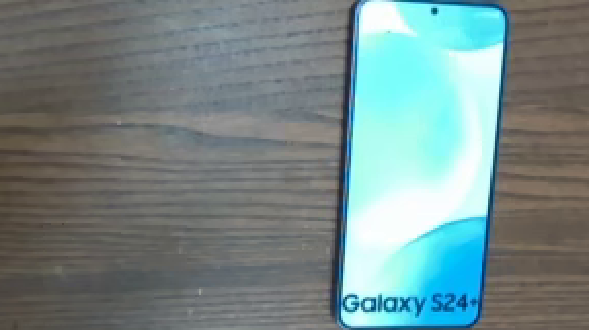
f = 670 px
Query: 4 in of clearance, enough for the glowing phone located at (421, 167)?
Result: Yes.
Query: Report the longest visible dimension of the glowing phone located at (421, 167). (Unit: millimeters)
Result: ~157 mm.
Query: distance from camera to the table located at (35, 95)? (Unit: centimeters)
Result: ~29.3 cm.
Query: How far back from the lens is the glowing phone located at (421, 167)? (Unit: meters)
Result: ~0.317 m.
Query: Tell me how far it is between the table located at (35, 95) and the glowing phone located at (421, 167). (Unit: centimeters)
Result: ~18.1 cm.
